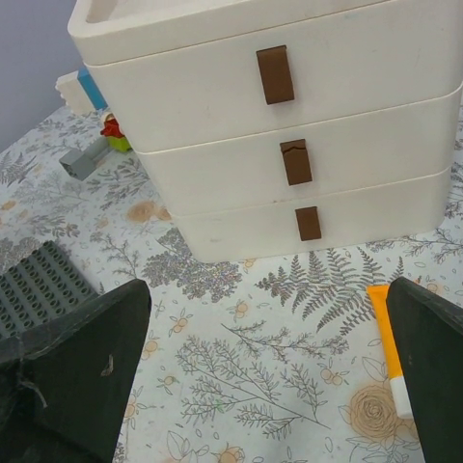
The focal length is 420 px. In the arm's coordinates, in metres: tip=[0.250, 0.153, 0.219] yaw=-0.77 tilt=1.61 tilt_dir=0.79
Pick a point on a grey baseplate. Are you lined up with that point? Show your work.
Grey baseplate: at (40, 289)
Going straight down, the gripper lands at: (336, 452)
Offset right in the picture ≈ -0.313 m
Offset up in the picture ≈ 0.180 m
Picture right, in the arm's axes = (cos(yaw), sin(yaw)) = (cos(-0.77), sin(-0.77)) = (0.718, -0.696)
Picture up, in the arm's axes = (-sin(yaw), cos(yaw)) = (0.696, 0.718)
Move = offset right × picture right + offset up × picture up = -0.313 × (0.718, -0.696) + 0.180 × (0.696, 0.718) = (-0.099, 0.347) m
Goal = tip + move = (0.250, 0.153) + (-0.099, 0.347) = (0.151, 0.500) m
Length of the move = √((-0.099)² + 0.347²) = 0.361 m
Lined up (within 0.02 m)? 0.361 ≥ 0.02, so no
